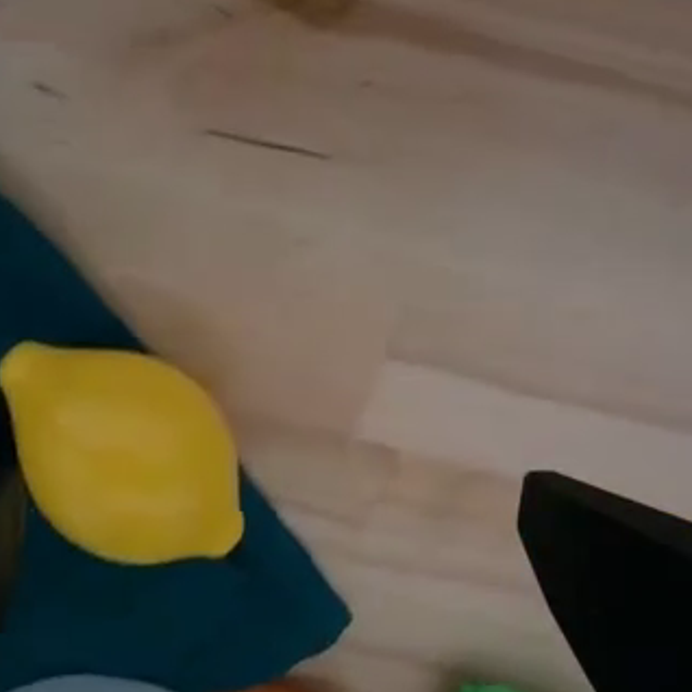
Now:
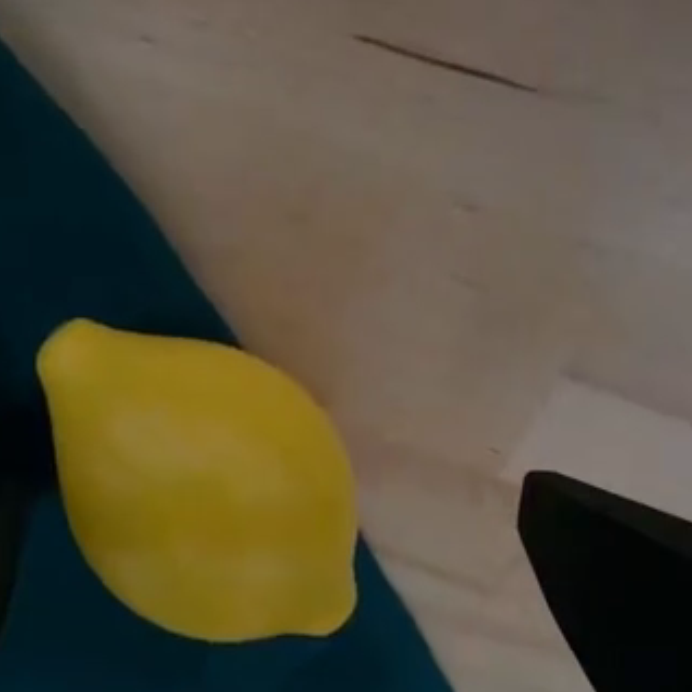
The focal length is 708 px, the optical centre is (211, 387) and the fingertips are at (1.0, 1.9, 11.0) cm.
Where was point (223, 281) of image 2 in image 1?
[127, 304]
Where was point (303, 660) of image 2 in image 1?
[224, 588]
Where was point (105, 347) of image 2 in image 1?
[46, 359]
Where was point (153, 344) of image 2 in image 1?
[80, 355]
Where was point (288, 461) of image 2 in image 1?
[175, 428]
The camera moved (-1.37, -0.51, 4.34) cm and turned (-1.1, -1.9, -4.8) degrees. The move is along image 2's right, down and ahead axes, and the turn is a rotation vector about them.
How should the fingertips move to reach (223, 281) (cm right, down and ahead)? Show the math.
In image 1: (127, 304)
Lens distortion: small
With the camera's turn undone = (127, 304) rotated by (1.1, 1.9, 4.8) degrees = (158, 285)
Disparity in x = 158 - 223 = -65 px
Pixels from centre = 158 - 211 = -53 px
Depth = (focal length * move right - pixels from centre * move ahead) / disparity = (708 * (-1.37) - (-53) * 4.34) / (-65) = (-969.96 - (-230.02)) / (-65) = -739.94 / (-65) = 11.4 cm
Right of the camera = (x - centre x) * depth / focal length = (223 - 211) * 11.4 / 708 = 0.2 cm
Down from the camera = (y - centre y) * depth / focal length = (281 - 387) * 11.4 / 708 = -1.7 cm
Offset = (right, down, depth) - fingertips = (0.2, -1.7, 11.4) - (1.0, 1.9, 11.0) = (-0.8, -3.6, 0.4) cm
Is that point where the fingertips would close? no
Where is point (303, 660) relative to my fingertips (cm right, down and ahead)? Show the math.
In image 1: (224, 588)
Lens distortion: small
With the camera's turn undone = (224, 588) rotated by (1.1, 1.9, 4.8) degrees = (231, 575)
Disparity in y = 575 - 660 = -85 px
Pixels from centre = 575 - 387 = 188 px
Depth = (focal length * move down - pixels from centre * move ahead) / disparity = (708 * (-0.51) - 188 * 4.34) / (-85) = (-361.08 - 815.92) / (-85) = -1177 / (-85) = 13.8 cm
Right of the camera = (x - centre x) * depth / focal length = (303 - 211) * 13.8 / 708 = 1.8 cm
Down from the camera = (y - centre y) * depth / focal length = (660 - 387) * 13.8 / 708 = 5.3 cm
Offset = (right, down, depth) - fingertips = (1.8, 5.3, 13.8) - (1.0, 1.9, 11.0) = (0.8, 3.4, 2.8) cm
Is that point where the fingertips would close? no
